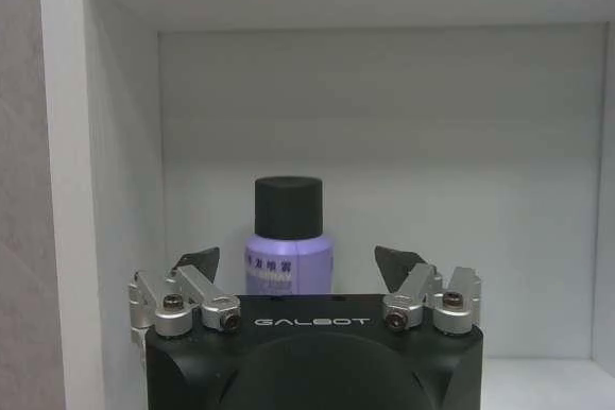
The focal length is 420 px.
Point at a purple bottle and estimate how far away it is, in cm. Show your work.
Pixel: (288, 255)
Opposite edges: (253, 235), (323, 235)
Size in the image = 323 - 253 = 70 px
Real size ~ 3.4 cm
Distance = focal length * real size / size in the image = 420 * 3.4 / 70 = 20.4 cm
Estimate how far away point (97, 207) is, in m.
0.165
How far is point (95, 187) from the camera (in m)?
0.163
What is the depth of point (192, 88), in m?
0.257
